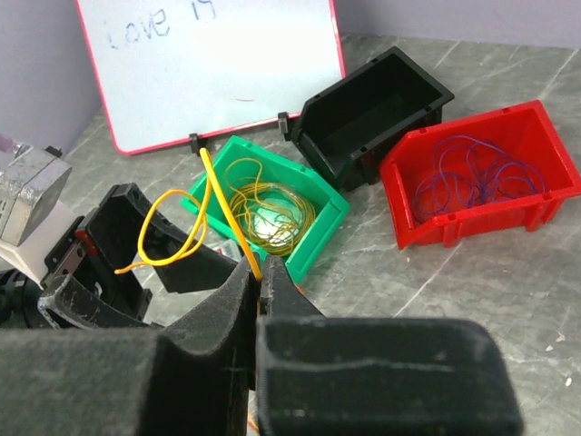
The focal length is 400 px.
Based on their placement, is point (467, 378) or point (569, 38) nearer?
point (467, 378)

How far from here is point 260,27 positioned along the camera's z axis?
55.8cm

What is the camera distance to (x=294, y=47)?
1.806 feet

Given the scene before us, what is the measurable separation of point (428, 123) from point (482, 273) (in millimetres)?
185

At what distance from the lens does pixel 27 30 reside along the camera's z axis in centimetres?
66.1

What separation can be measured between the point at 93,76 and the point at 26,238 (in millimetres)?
685

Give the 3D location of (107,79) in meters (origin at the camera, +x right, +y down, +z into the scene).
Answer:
(-0.312, -0.236, 0.658)

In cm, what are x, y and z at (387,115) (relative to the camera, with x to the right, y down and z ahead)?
(14.0, -14.8, 57.3)

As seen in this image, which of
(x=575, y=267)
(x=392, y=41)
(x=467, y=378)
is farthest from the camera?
(x=392, y=41)

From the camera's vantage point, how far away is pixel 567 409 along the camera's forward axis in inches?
14.54

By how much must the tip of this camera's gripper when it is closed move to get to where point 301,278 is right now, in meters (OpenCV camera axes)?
(0.023, 0.054, 0.323)

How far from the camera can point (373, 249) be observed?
1.615 feet

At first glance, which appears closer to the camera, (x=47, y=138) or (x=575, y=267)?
(x=575, y=267)

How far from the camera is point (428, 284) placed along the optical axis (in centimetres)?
45.5

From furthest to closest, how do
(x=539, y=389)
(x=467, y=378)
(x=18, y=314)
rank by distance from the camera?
(x=539, y=389) → (x=18, y=314) → (x=467, y=378)

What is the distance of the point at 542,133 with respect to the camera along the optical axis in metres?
0.416

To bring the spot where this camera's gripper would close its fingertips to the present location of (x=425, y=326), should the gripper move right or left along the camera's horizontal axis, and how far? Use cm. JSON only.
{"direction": "right", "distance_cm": 2.1}

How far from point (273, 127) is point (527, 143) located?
350 mm

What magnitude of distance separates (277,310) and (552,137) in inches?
16.91

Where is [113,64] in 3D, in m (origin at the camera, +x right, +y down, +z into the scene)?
(-0.298, -0.258, 0.647)

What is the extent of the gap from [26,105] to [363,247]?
0.643 metres

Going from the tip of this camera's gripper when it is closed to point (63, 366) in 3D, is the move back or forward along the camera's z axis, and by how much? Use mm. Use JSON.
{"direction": "back", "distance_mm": 118}

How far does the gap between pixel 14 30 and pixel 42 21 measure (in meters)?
0.053

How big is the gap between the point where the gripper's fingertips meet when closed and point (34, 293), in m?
0.193

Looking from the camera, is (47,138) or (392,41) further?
(47,138)

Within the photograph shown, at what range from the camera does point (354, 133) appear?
57.5 cm

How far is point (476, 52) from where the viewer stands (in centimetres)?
57.9
